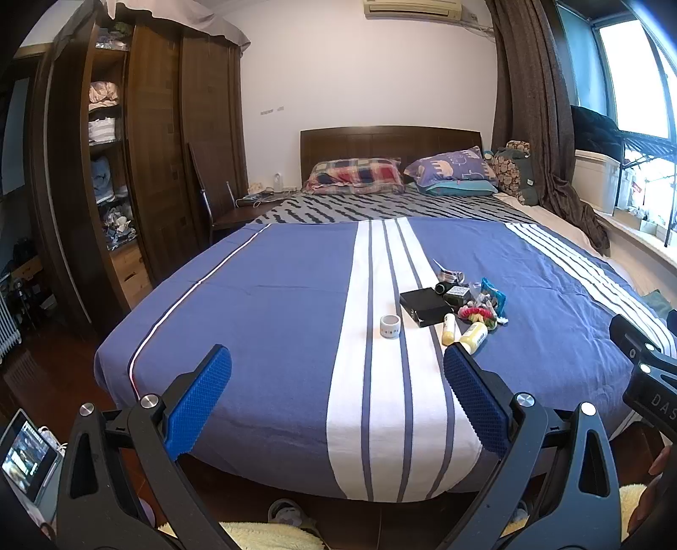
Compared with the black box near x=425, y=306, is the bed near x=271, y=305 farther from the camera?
yep
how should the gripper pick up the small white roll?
grip it gently by its sides
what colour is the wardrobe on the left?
dark brown
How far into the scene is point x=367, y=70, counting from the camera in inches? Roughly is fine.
~64 inches
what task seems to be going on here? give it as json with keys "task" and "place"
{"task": "picking up or sorting small items with grippers", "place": "on a bed"}
